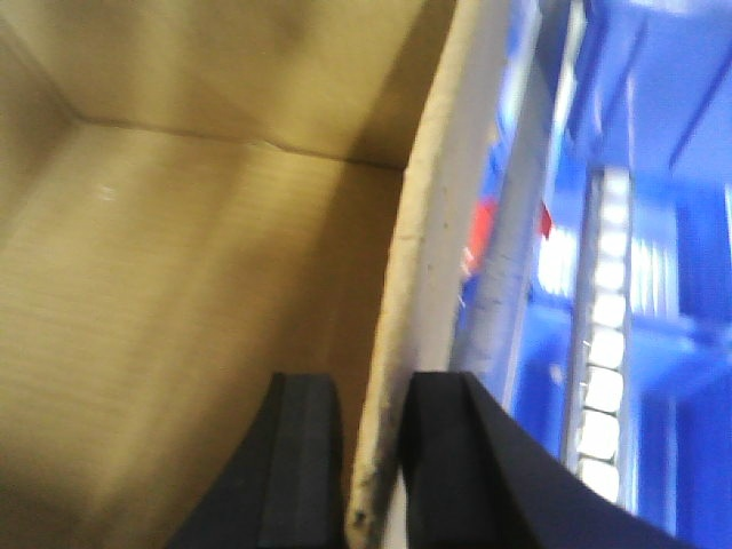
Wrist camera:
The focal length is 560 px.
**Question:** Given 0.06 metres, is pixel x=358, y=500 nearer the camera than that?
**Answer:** No.

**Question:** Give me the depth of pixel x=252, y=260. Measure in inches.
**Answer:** Roughly 12.8 inches.

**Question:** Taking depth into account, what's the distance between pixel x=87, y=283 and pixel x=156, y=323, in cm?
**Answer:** Roughly 5.3 centimetres.

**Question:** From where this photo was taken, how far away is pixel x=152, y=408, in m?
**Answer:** Roughly 0.285 metres.

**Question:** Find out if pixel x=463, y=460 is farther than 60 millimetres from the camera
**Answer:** Yes.

